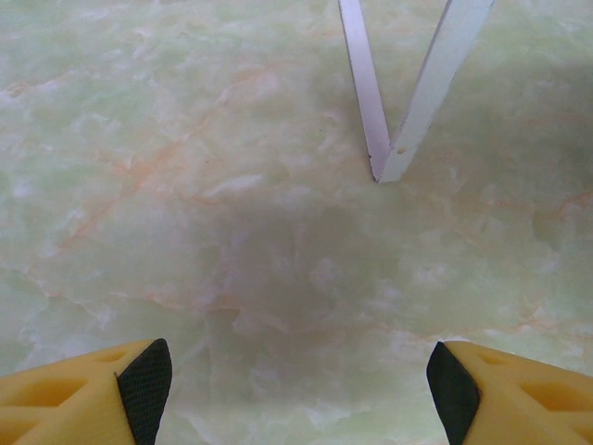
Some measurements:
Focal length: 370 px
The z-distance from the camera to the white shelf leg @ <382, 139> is 18.7 centimetres.
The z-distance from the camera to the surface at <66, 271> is 17.1 centimetres.
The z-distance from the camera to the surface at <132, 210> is 18.0 centimetres.
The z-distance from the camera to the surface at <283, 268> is 17.1 centimetres.
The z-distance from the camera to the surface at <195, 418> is 15.2 centimetres.
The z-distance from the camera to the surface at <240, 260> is 17.2 centimetres.
